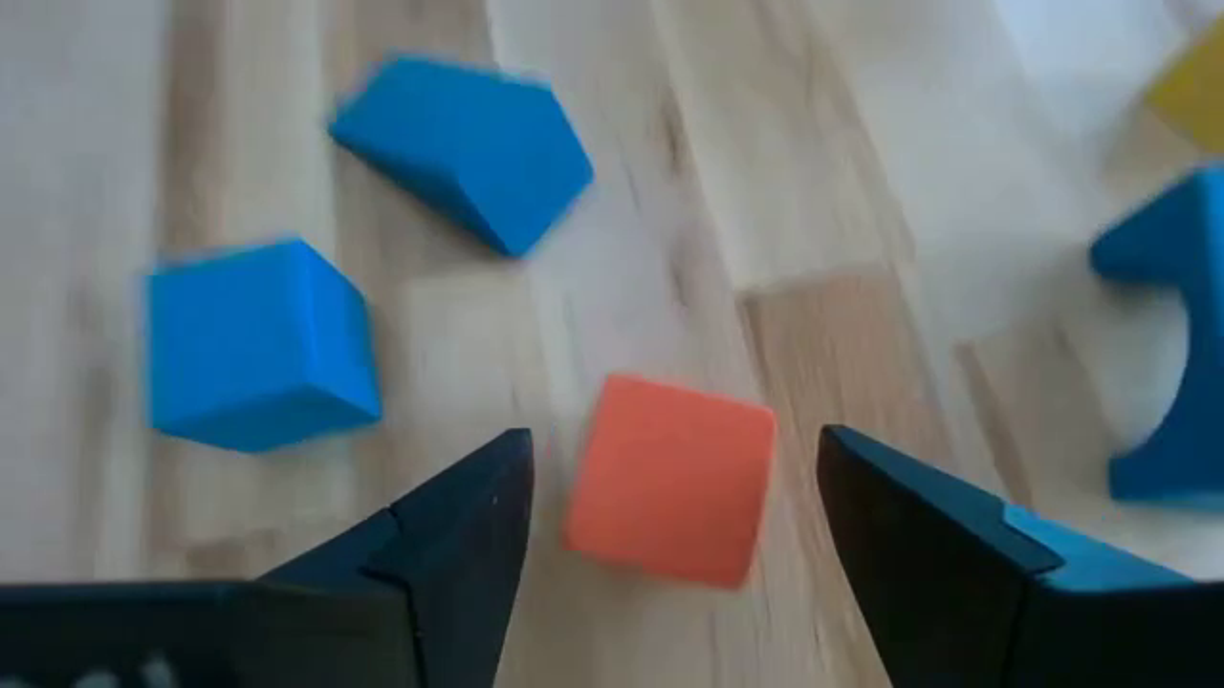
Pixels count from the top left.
Which way, left or right, should you tell someone standing in front of the camera and facing it to turn so the yellow block @ [1188, 88] is straight ahead?
left
Were the photo printed and hung upside down on a wall, which of the orange cube @ [674, 480] or the blue block @ [461, 130] would be seen nearer the floor?
the blue block
In this photo, which way should my eyes move to go from the yellow block @ [1188, 88] to the blue block @ [461, 130], right or left?
left
If a line-scan sensor read this frame column by column starting from the right edge, which would it capture first, the blue block @ [461, 130] or the orange cube @ [674, 480]?
the orange cube
Which of the yellow block @ [1188, 88] or the orange cube @ [674, 480] could a straight wire from the camera reach using the shorter length?
the orange cube
